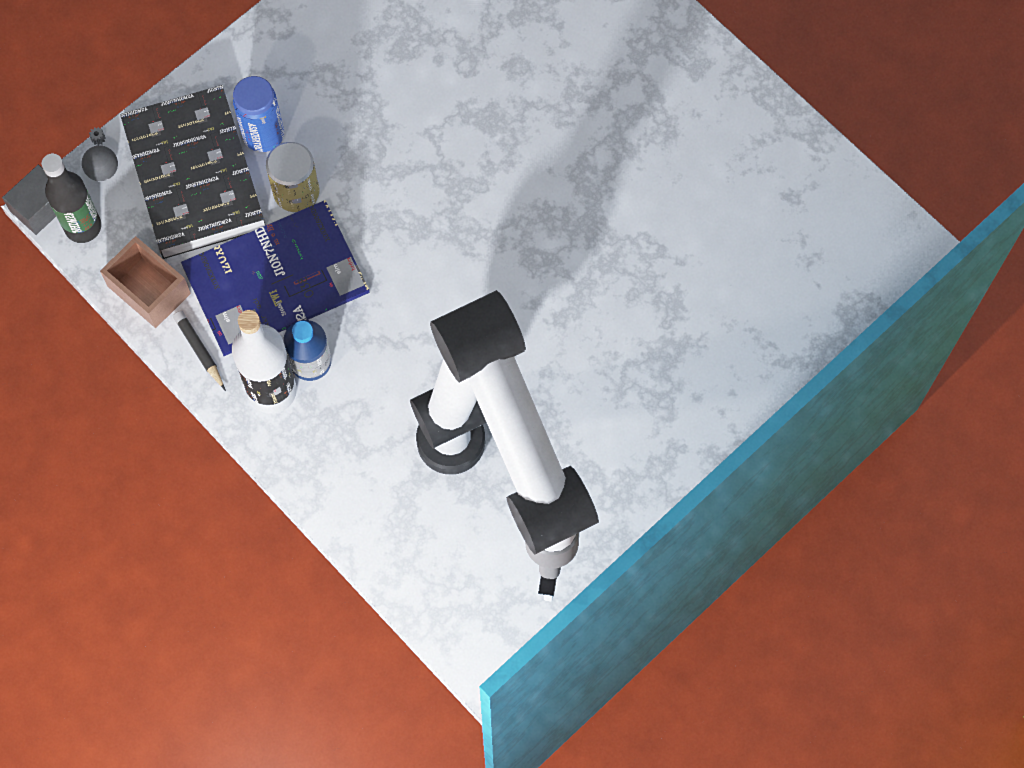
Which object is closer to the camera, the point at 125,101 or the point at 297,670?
the point at 297,670

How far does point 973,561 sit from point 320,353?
1389 mm

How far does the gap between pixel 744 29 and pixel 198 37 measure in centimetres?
110.0

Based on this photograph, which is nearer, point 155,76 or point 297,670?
point 297,670

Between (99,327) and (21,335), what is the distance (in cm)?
14.9

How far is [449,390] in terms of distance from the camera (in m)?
2.662

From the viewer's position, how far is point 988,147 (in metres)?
4.079

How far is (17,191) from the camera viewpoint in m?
3.223

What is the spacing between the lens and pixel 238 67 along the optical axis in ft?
11.019

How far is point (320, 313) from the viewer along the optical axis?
3214mm

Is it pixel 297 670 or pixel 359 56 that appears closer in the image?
pixel 359 56

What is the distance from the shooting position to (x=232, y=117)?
3.289 meters

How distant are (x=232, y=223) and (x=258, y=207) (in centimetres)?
4.8

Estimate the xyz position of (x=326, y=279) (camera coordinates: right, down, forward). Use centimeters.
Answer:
(-28.9, -16.3, 322.2)

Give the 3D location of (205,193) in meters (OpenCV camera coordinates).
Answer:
(-0.481, -0.299, 3.246)

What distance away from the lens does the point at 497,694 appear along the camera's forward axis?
269.2cm

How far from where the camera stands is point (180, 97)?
3.301m
